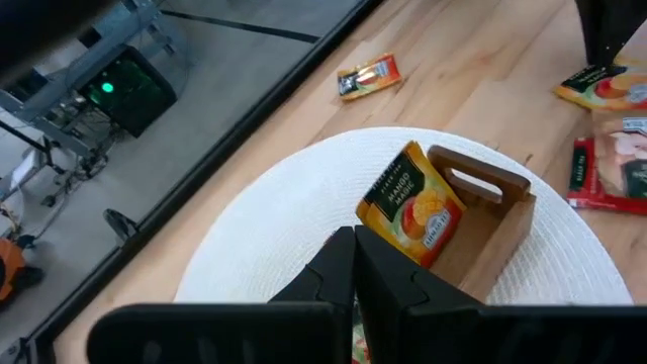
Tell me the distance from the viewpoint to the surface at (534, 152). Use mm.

270 mm

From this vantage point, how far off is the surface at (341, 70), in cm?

44.0 cm

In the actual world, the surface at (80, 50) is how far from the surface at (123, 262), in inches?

104.0 in

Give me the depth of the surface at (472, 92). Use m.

0.332 m

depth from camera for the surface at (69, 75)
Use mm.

2175 mm

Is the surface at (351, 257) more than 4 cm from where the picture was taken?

Yes

